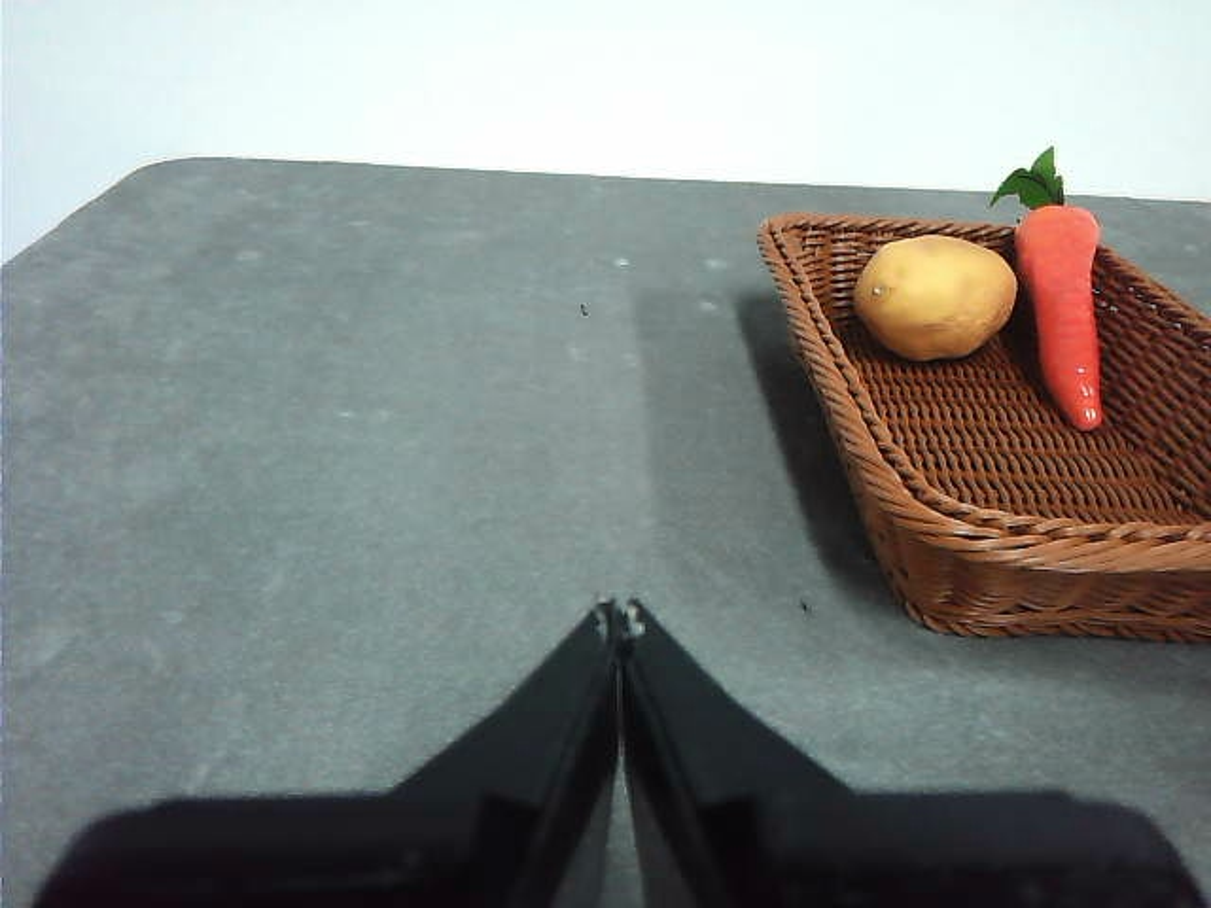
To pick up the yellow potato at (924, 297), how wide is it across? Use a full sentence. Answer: Edge to edge, the yellow potato at (924, 297) spans 7.3 centimetres.
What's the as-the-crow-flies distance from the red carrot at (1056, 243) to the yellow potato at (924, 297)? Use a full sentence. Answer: The distance from the red carrot at (1056, 243) to the yellow potato at (924, 297) is 9.1 centimetres.
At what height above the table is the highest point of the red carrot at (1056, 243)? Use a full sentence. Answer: The top of the red carrot at (1056, 243) is 8.5 centimetres above the table.
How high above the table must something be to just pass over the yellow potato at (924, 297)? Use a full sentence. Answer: The top of the yellow potato at (924, 297) is 6.9 centimetres above the table.
